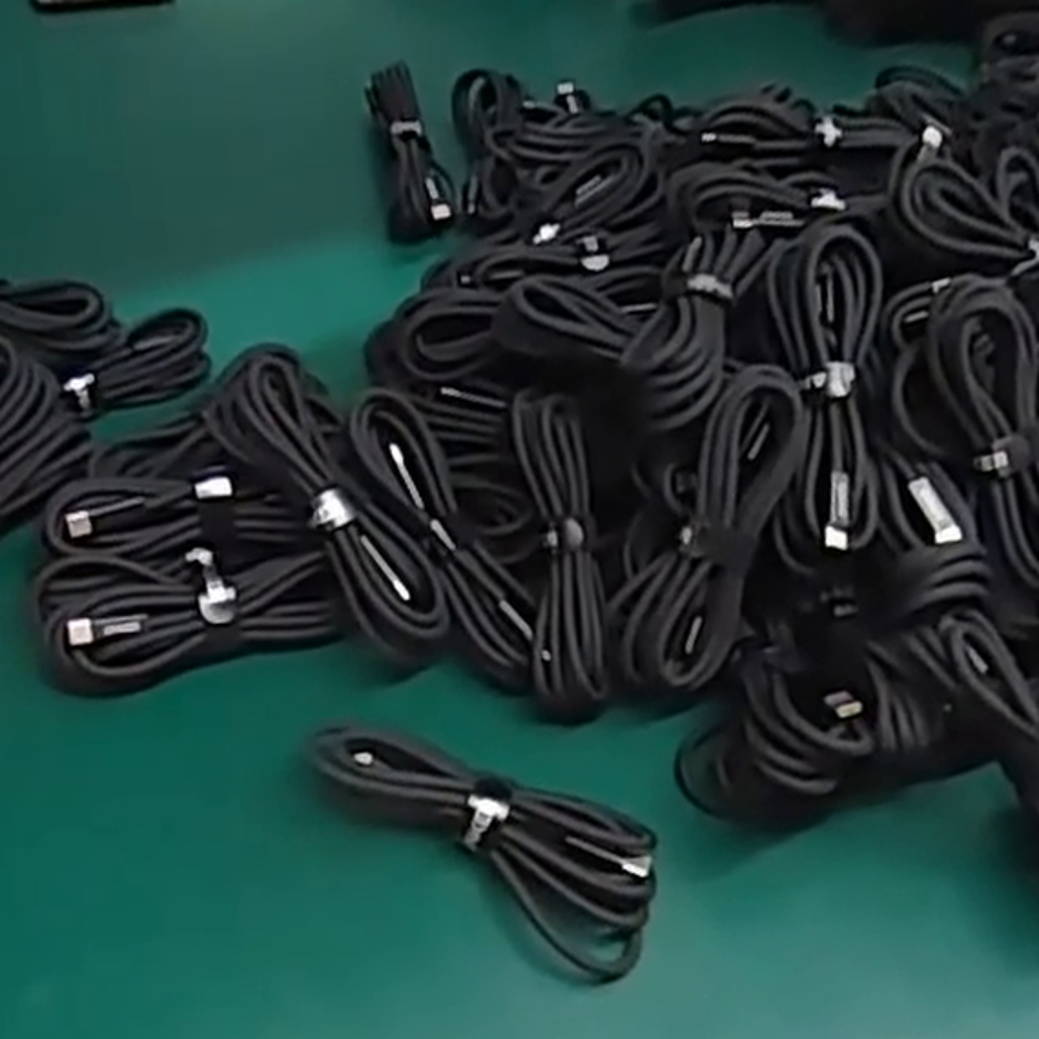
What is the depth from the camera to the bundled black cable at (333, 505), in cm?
46.7
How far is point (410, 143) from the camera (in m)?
0.630
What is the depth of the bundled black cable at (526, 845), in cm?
42.6
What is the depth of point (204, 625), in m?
0.455
